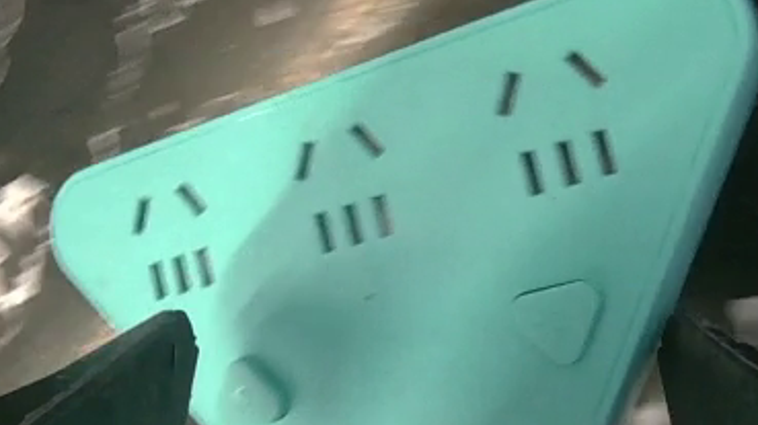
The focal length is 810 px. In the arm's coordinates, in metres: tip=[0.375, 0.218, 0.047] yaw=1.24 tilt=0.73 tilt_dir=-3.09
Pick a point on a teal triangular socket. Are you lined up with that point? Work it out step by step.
Teal triangular socket: at (424, 253)
Spot straight below the gripper: (425, 326)
Offset right in the image ≈ 0.001 m
Offset up in the image ≈ 0.014 m
Image right, in the arm's axes = (cos(yaw), sin(yaw)) = (cos(1.24), sin(1.24)) = (0.325, 0.946)
Image up, in the arm's axes = (-sin(yaw), cos(yaw)) = (-0.946, 0.325)
Move = offset right × image right + offset up × image up = 0.001 × (0.325, 0.946) + 0.014 × (-0.946, 0.325) = (-0.013, 0.005) m
Goal = tip + move = (0.375, 0.218) + (-0.013, 0.005) = (0.362, 0.223) m
Distance to move = √((-0.013)² + 0.005²) = 0.014 m
Lined up (within 0.02 m)? 0.014 < 0.02, so yes
